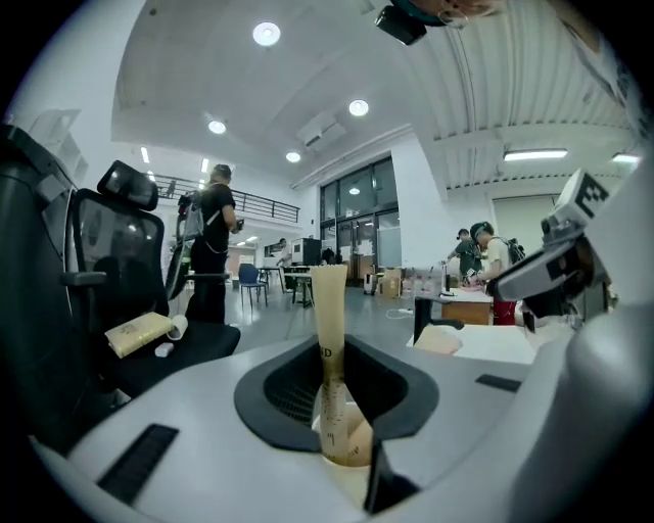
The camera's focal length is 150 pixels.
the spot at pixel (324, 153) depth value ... 529.5 centimetres
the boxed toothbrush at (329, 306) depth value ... 8.5 centimetres
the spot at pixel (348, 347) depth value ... 8.8 centimetres
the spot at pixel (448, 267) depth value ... 294.2 centimetres
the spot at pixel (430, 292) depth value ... 290.1 centimetres
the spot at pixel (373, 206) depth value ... 474.2 centimetres
